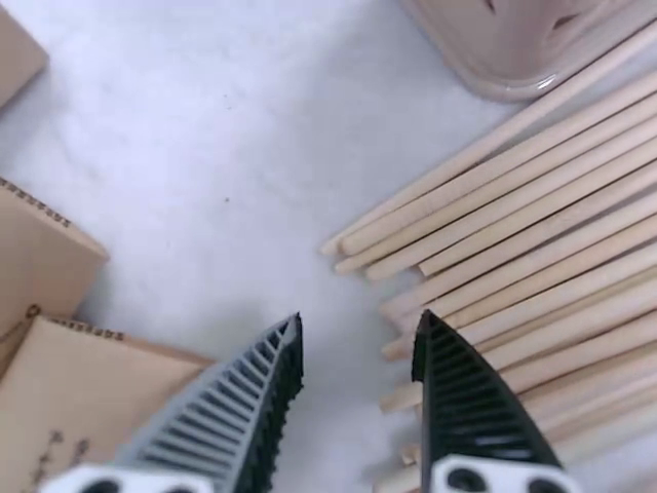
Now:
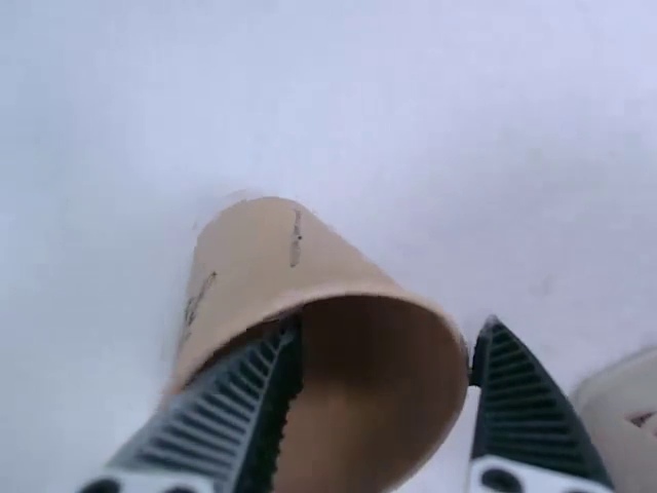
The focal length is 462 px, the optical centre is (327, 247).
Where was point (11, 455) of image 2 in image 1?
out of view
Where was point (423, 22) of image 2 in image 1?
out of view
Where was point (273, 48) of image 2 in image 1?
out of view
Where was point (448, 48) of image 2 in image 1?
out of view
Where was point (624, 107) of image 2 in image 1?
out of view
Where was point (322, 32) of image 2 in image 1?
out of view
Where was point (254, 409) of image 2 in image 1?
on the gripper
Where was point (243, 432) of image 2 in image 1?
on the gripper
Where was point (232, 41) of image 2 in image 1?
out of view
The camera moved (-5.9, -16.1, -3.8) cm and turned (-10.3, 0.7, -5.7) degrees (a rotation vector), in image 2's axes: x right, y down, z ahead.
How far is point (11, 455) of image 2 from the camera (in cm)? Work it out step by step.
Same point in image 1: out of view, so can't triangulate
Depth ≈ 20.7 cm
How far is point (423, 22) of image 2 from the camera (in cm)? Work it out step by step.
Same point in image 1: out of view, so can't triangulate
Depth ≈ 19.7 cm
